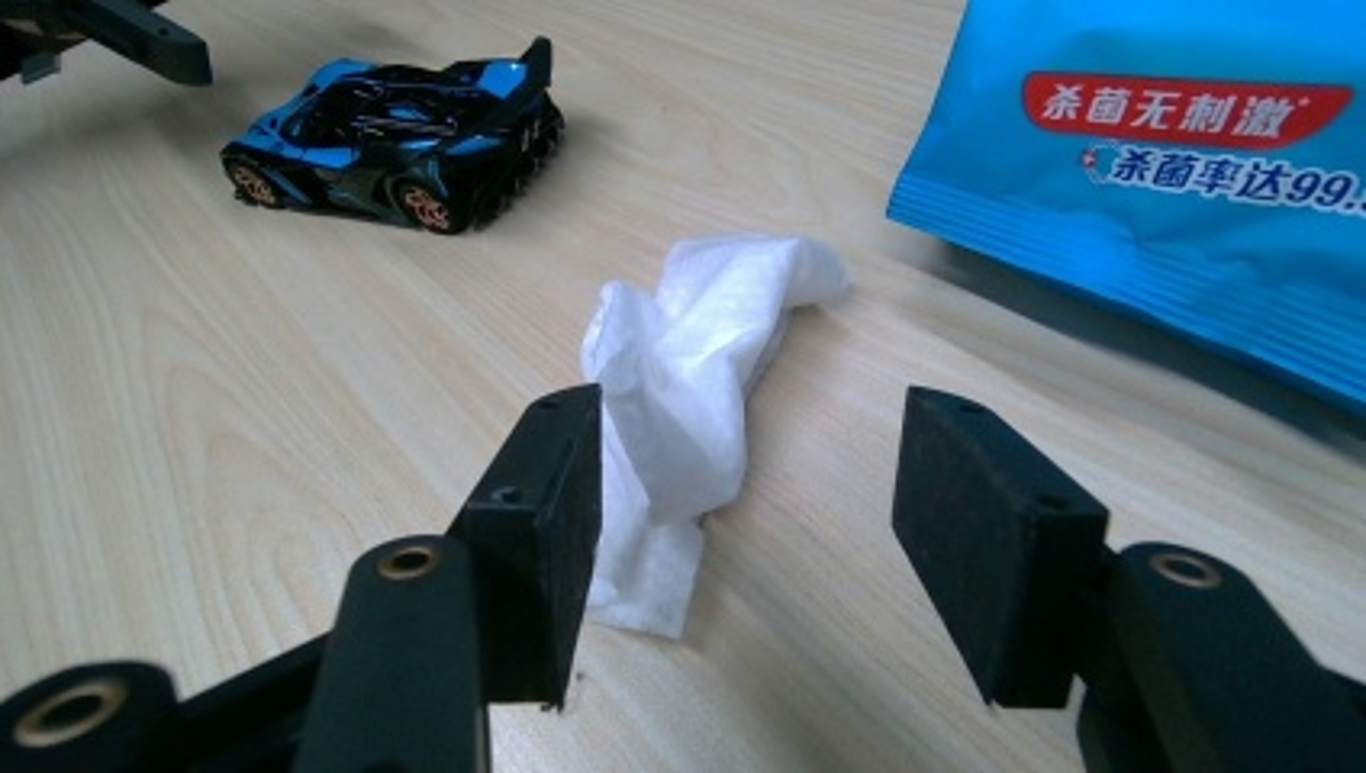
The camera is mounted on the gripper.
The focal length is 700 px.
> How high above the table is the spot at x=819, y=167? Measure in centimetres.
0.0
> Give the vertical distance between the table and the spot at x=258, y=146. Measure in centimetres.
2.6
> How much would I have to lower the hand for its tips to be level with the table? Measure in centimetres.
4.2
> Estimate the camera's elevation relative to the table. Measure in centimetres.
13.4
